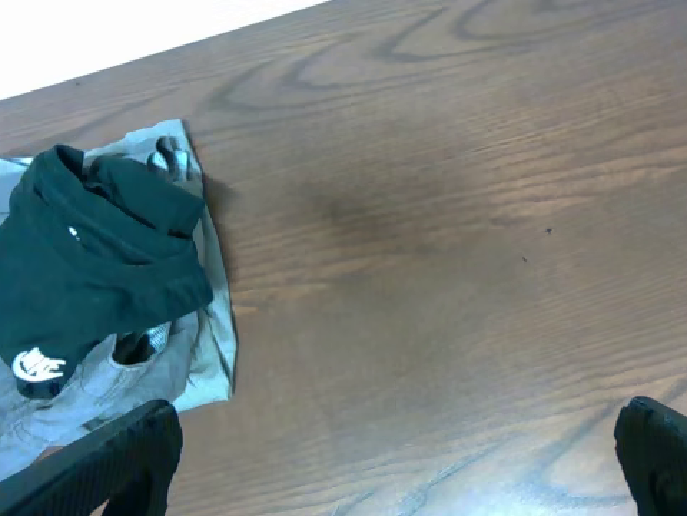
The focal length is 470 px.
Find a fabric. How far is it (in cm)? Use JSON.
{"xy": [86, 273], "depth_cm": 35.4}
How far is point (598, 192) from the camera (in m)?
0.459
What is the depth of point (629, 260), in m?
0.435
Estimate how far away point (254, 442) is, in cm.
40.4
